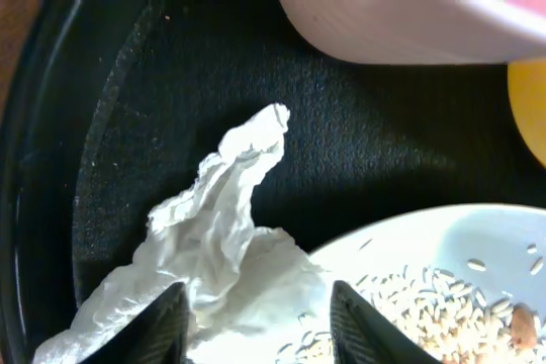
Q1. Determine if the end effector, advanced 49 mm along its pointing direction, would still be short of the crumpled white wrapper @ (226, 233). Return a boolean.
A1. False

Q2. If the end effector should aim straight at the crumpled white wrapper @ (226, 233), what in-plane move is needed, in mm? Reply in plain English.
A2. 11 mm left and 9 mm up in the end effector's frame.

